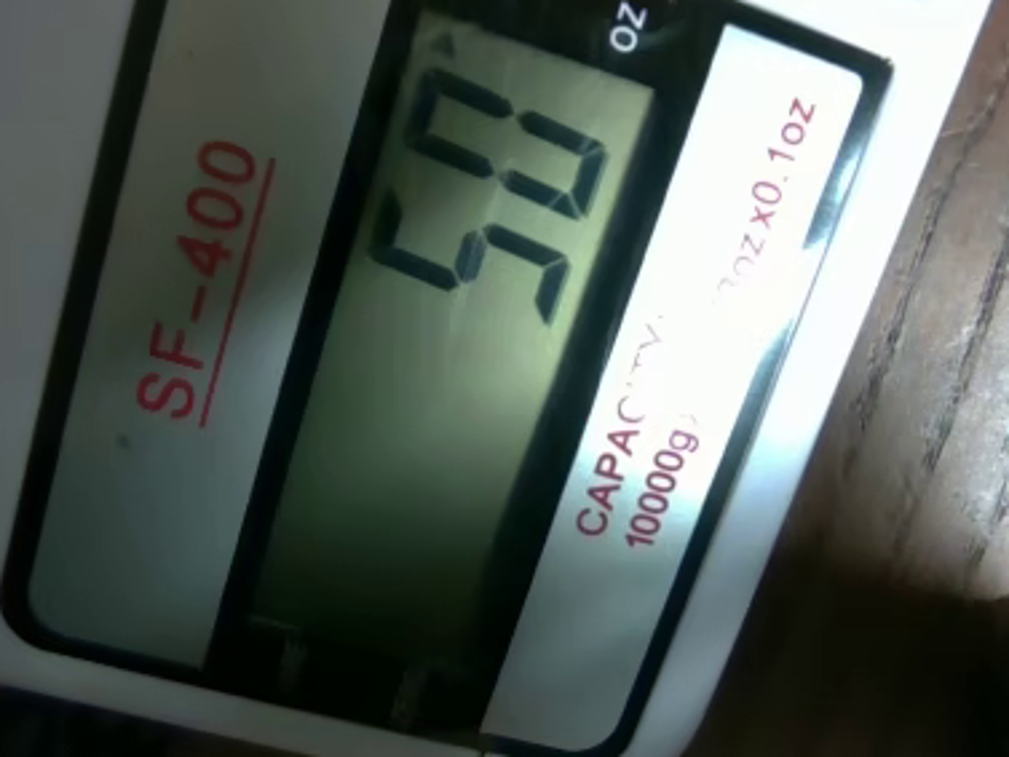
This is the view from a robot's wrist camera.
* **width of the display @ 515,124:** 1.9 centimeters
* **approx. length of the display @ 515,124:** 5.3 centimeters
